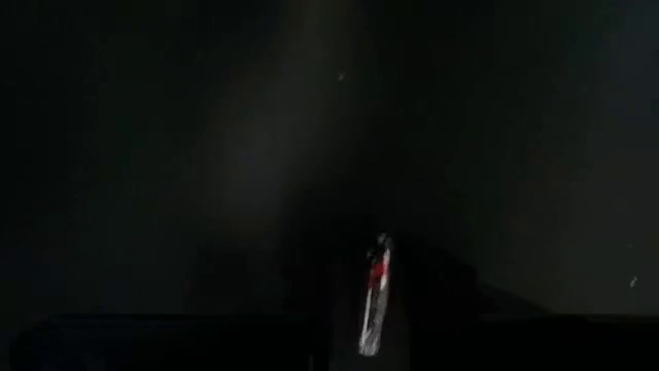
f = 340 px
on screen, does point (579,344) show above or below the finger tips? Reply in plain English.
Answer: Point (579,344) appears below the finger tips in the camera image.
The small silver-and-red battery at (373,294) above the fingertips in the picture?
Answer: No.
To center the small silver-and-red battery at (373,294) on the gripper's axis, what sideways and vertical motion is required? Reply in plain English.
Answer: Shift 1 centimetre to the right and 3 centimetres down.
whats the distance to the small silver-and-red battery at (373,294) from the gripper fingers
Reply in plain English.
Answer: About 3 centimetres straight-line.
